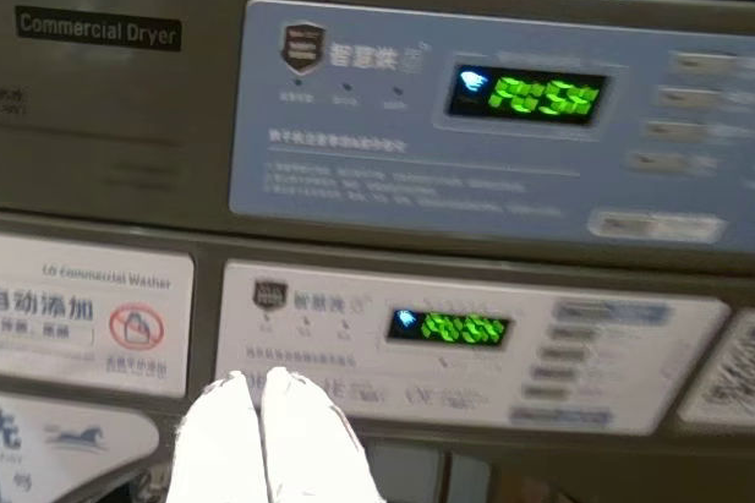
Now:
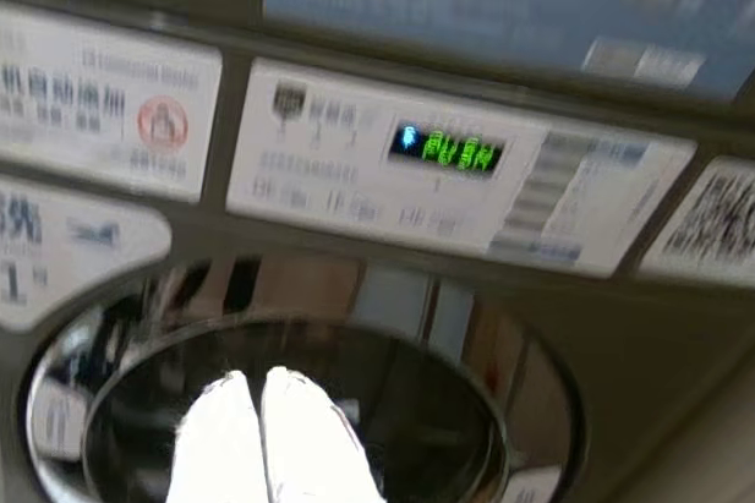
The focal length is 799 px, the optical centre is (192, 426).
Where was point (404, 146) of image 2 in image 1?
[402, 327]
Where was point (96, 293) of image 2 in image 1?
[84, 491]
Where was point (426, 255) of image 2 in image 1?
[438, 429]
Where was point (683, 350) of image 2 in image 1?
[738, 497]
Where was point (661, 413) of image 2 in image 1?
out of view
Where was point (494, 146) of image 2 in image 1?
[500, 320]
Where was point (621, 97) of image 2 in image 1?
[634, 261]
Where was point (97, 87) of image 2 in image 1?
[62, 297]
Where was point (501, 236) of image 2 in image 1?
[520, 406]
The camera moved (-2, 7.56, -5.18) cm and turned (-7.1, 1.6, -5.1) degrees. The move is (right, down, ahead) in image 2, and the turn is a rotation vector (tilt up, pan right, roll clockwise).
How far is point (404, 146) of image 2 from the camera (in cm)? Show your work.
In image 1: (402, 327)
Lens distortion: small
Without the rotation = (402, 327) rotated by (7.1, -1.6, 5.1) degrees = (395, 244)
Disparity in y = 244 - 146 = 98 px
Pixels from centre = 244 - 426 = -182 px
Depth = (focal length × move down - pixels from centre × move ahead) / disparity = (799 × 7.56 - (-182) × (-5.18)) / 98 = (6040.44 - 942.76) / 98 = 5097.68 / 98 = 52.0 cm
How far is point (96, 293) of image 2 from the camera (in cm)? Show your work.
In image 1: (84, 491)
Lens distortion: small
Without the rotation = (84, 491) rotated by (7.1, -1.6, 5.1) degrees = (60, 381)
Disparity in y = 381 - 293 = 88 px
Pixels from centre = 381 - 426 = -45 px
Depth = (focal length × move down - pixels from centre × move ahead) / disparity = (799 × 7.56 - (-45) × (-5.18)) / 88 = (6040.44 - 233.1) / 88 = 5807.34 / 88 = 66.0 cm
